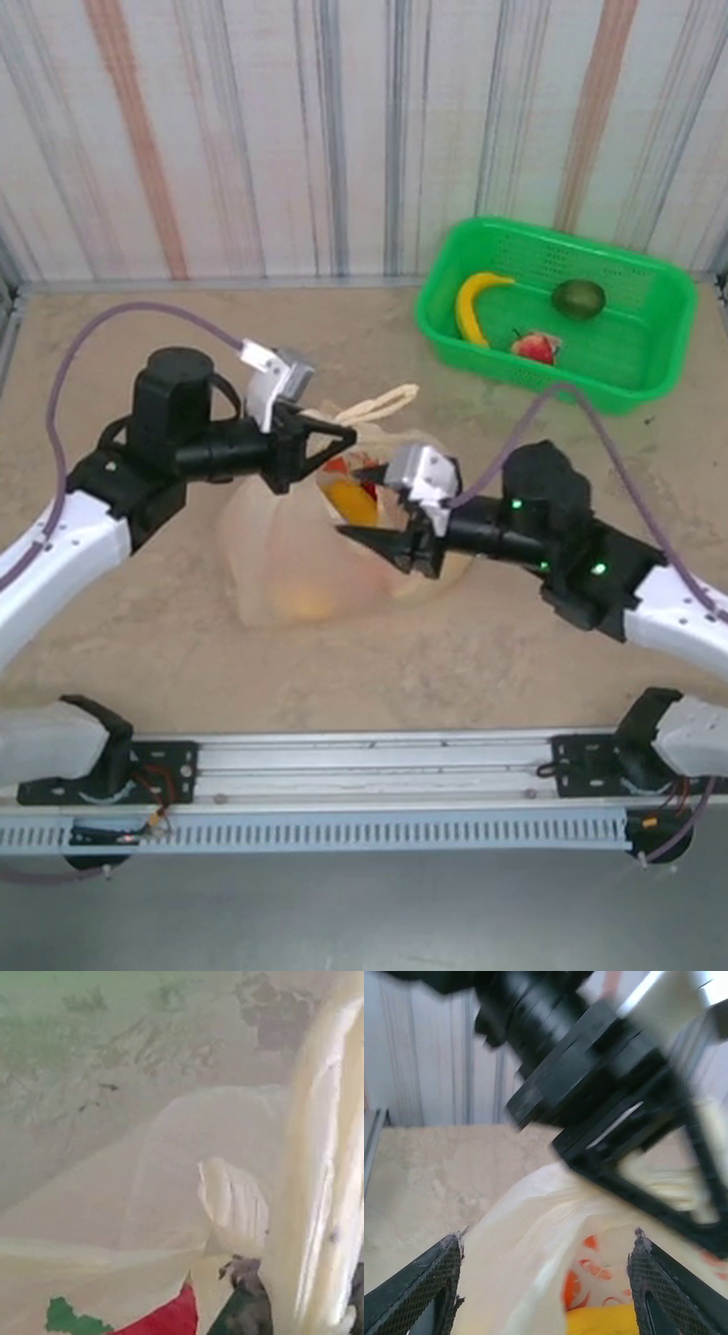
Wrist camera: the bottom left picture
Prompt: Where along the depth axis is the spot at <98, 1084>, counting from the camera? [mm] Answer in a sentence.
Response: It's 446 millimetres away.

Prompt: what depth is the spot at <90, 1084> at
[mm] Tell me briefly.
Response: Approximately 444 millimetres.

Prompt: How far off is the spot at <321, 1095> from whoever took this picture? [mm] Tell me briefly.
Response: About 90 millimetres from the camera.

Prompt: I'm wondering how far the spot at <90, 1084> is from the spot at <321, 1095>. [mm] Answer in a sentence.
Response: It's about 364 millimetres.

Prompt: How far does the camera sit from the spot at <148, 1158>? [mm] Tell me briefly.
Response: 421 millimetres from the camera.

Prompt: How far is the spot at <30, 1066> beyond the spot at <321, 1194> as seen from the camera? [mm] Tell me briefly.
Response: by 350 millimetres

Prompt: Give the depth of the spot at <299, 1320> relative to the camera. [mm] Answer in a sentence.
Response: Its depth is about 81 millimetres.

